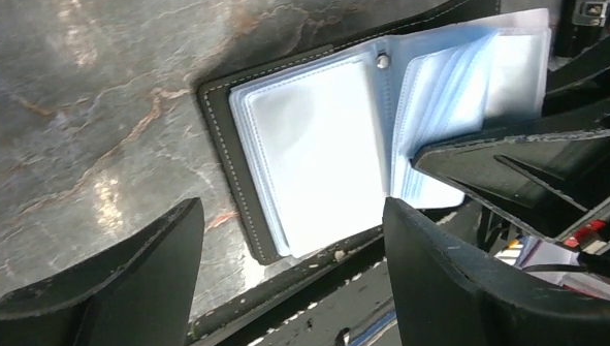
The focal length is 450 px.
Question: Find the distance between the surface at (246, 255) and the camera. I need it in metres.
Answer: 0.225 m

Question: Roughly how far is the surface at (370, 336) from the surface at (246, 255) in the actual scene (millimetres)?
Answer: 157 mm

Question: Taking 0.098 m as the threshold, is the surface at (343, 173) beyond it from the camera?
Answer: yes

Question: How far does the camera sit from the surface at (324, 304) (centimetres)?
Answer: 28.7 cm

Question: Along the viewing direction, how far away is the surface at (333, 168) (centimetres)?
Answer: 20.4 cm

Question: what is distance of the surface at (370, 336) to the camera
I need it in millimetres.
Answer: 336 mm

